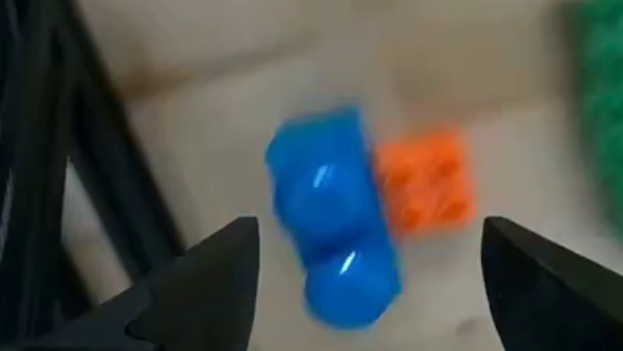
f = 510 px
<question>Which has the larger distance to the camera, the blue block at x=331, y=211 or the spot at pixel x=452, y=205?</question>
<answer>the spot at pixel x=452, y=205</answer>
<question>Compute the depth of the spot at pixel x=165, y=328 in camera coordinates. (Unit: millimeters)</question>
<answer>Approximately 63 mm.</answer>
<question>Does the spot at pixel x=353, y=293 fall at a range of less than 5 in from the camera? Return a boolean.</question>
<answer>false</answer>
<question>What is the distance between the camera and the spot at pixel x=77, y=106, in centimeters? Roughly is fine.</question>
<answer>Depth: 19 cm.</answer>
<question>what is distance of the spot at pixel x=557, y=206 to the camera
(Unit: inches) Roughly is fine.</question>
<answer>Roughly 8 in from the viewpoint.</answer>
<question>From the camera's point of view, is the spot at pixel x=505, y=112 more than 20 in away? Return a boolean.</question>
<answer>false</answer>
